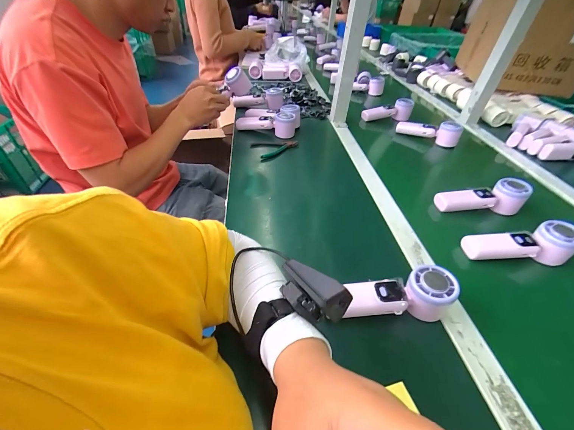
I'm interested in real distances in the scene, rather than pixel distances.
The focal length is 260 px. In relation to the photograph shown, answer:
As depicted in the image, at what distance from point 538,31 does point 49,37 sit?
1.259m

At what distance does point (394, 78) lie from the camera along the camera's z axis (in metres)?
1.296

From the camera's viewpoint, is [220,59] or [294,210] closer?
[294,210]

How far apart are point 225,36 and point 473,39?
1.138 meters

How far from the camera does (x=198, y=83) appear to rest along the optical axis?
663 mm

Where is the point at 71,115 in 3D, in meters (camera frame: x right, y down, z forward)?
(-0.386, -0.179, 0.467)

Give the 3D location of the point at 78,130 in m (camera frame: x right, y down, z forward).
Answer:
(-0.382, -0.154, 0.477)

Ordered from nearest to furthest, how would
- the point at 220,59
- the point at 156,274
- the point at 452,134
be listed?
the point at 156,274 → the point at 452,134 → the point at 220,59

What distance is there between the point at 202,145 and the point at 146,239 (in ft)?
3.152

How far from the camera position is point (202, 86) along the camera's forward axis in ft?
2.124

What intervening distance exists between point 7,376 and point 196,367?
11.0 cm

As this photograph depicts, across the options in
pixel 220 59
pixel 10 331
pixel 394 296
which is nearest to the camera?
pixel 10 331

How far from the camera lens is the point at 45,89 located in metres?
0.433

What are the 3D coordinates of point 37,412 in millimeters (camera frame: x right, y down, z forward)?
(-119, 94, 122)

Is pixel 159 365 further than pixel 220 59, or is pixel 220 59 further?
pixel 220 59

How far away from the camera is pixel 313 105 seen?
3.073ft

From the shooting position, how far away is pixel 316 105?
94.4 centimetres

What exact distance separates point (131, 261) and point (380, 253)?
1.708 feet

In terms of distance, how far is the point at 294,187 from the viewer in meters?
0.651

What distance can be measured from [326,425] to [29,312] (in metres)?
0.166

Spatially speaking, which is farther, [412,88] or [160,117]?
[412,88]

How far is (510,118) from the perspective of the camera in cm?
87.3

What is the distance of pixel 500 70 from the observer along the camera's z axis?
0.774 m
